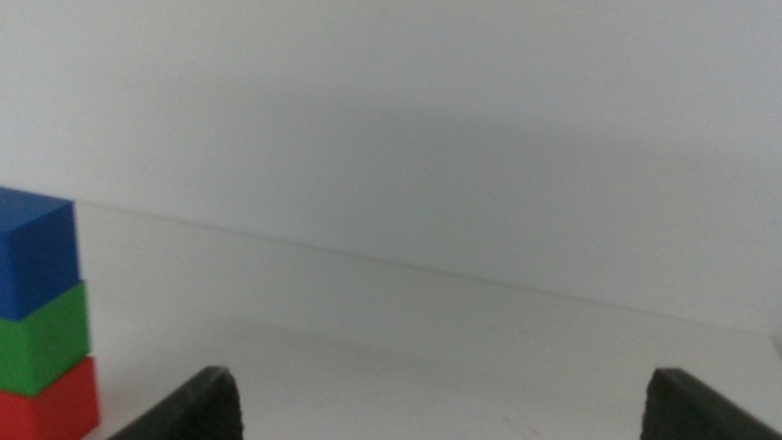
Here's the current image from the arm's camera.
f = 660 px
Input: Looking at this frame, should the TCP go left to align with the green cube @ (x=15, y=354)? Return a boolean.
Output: true
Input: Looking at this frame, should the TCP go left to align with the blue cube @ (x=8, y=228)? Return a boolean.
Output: true
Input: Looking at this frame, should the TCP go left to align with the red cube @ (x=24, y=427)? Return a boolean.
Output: true
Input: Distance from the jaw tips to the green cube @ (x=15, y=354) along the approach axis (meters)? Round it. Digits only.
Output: 0.22
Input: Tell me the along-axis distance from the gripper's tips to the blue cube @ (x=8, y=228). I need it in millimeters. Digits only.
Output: 220
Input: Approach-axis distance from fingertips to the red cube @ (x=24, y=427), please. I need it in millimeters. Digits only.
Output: 214
